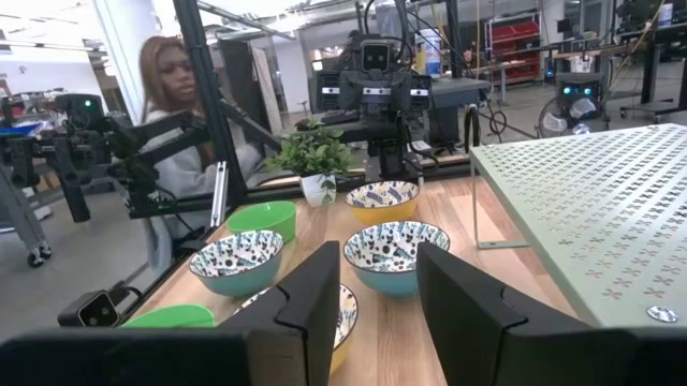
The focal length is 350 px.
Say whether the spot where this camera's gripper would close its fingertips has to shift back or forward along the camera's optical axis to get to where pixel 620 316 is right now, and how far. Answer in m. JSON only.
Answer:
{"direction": "forward", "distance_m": 0.034}

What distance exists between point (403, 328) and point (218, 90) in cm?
60.3

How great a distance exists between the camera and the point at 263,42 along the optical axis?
4.092 metres

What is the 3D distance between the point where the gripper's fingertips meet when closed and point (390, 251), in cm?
34.7

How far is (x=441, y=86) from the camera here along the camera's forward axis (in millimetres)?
1326

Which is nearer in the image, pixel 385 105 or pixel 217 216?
pixel 385 105

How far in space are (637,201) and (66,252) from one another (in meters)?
3.747

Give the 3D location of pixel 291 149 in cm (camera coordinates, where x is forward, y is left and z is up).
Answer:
(68.0, 10.2, 9.1)

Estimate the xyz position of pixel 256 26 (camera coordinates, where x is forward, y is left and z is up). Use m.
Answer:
(3.992, 1.011, 1.953)

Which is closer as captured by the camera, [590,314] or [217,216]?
[590,314]

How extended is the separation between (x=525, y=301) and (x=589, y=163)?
0.312m

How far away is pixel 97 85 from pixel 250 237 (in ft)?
16.093

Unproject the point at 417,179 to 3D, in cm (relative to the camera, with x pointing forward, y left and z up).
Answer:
(74.9, -15.5, 3.7)

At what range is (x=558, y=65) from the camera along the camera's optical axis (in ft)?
13.486

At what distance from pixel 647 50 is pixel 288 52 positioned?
12.727ft

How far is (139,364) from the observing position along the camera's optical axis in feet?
0.122

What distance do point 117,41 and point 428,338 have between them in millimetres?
4130

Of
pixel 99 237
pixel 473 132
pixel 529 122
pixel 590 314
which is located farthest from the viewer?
pixel 529 122

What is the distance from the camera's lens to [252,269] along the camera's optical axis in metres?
0.405

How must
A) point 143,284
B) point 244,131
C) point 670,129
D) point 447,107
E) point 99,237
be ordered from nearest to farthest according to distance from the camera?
point 670,129, point 143,284, point 244,131, point 447,107, point 99,237

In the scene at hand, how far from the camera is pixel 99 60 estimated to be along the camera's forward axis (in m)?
4.073

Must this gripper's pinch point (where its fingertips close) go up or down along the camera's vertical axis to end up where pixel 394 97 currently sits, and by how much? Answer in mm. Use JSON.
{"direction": "up", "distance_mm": 180}

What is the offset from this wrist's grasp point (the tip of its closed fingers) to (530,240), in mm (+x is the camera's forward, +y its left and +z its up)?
(112, -107, -9)

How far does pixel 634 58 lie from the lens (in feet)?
12.282

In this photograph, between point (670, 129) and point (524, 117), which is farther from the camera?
point (524, 117)

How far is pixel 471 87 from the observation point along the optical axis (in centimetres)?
124.4

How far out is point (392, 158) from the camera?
0.749 meters
